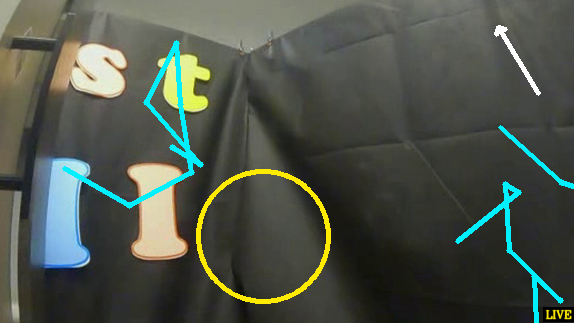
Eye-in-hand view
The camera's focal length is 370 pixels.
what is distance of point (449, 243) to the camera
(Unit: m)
0.673 meters
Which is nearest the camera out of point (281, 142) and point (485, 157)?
point (485, 157)
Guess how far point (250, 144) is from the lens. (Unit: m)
1.168 meters
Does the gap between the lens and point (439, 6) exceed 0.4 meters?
yep
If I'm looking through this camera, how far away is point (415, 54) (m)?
0.859 meters
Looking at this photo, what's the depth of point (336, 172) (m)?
0.912 meters
